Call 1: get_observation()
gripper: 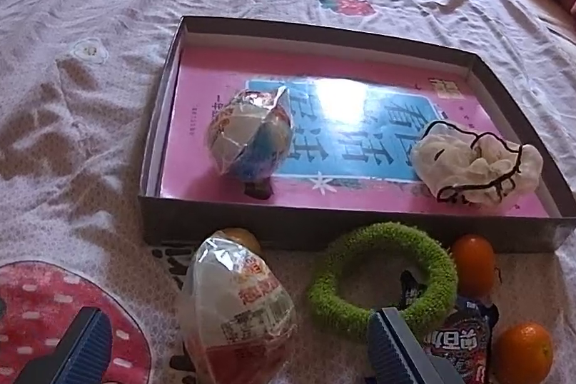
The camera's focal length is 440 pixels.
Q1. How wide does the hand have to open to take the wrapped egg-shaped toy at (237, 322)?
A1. It measures about 2.0 inches.

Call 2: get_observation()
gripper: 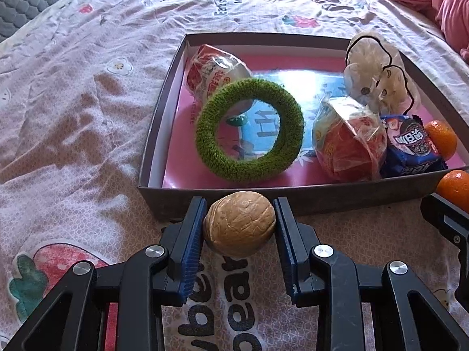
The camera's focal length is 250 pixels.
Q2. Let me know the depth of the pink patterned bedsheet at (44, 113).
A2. Depth: 8.3 inches.

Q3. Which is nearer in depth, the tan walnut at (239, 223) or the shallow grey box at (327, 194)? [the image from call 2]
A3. Going with the tan walnut.

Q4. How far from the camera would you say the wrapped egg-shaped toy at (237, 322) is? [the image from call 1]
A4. 6.9 inches from the camera.

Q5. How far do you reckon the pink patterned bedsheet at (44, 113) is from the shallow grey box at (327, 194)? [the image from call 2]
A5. 11.2 inches or so.

